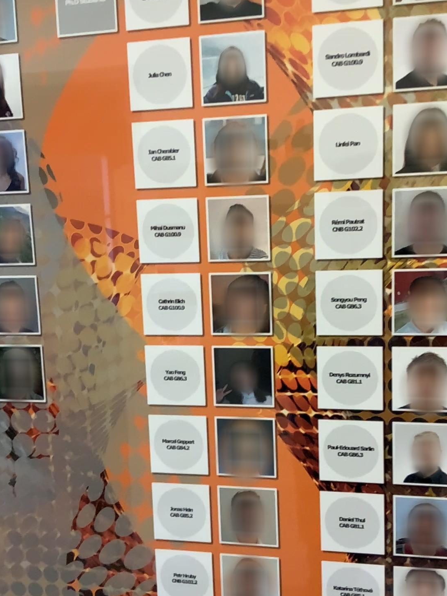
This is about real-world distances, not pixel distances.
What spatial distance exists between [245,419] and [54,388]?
0.25 metres

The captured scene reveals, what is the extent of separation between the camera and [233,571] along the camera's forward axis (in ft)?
2.70

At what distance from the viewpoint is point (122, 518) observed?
0.85 meters

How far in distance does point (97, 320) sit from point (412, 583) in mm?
495

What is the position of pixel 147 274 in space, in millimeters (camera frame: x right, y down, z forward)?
(-92, -28, 799)

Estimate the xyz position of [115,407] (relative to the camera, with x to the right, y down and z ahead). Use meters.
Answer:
(-0.14, 0.14, 0.83)

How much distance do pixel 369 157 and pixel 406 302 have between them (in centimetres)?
17

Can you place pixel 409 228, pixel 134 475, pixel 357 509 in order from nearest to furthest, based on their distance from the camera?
pixel 409 228 → pixel 357 509 → pixel 134 475

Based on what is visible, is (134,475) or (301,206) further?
(134,475)

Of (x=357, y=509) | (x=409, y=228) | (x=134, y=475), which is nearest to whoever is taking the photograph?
(x=409, y=228)

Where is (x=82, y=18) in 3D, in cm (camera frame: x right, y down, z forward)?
(-16, -33, 78)

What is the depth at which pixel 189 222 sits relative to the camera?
780 mm

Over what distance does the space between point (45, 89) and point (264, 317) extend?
1.25 ft

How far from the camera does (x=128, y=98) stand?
2.55ft

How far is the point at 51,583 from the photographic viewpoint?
0.89 metres

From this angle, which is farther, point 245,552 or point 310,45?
point 245,552

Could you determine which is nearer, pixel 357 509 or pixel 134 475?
pixel 357 509

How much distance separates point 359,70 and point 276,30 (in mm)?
102

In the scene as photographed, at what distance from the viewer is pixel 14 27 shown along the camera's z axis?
31.6 inches

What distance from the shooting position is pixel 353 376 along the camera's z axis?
0.76 meters

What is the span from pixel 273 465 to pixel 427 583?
0.23 meters

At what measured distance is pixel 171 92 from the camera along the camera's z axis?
0.77 m

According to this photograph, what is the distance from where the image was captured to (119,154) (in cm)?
79
